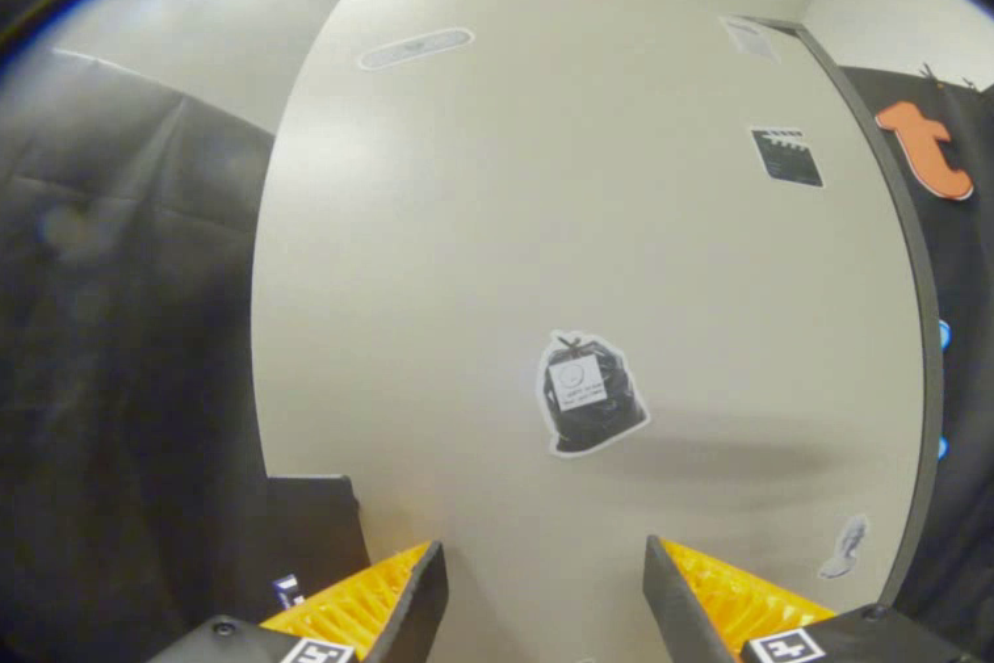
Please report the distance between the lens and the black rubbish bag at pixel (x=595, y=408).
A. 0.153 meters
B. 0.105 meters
A. 0.153 meters
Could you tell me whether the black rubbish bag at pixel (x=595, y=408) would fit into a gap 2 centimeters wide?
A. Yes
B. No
B. No
